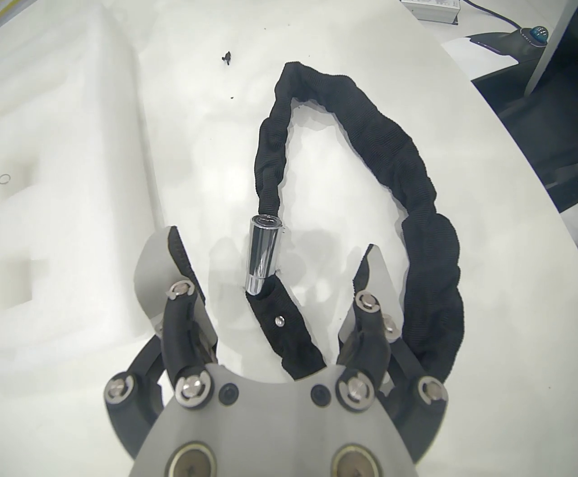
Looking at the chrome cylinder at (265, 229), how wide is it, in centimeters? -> Approx. 1.7 cm
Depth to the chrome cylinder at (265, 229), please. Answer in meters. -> Approx. 0.115 m
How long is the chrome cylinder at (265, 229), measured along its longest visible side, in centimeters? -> Approx. 4.6 cm
